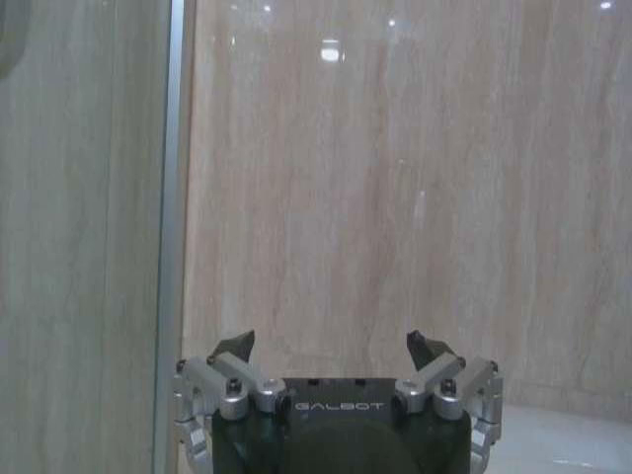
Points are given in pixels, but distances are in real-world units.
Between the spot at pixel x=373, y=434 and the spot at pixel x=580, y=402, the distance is 0.652 meters.
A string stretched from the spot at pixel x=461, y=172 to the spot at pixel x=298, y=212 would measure 0.296 meters.
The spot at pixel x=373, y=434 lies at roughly 0.118 meters from the camera.
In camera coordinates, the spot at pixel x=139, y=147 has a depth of 0.556 meters.
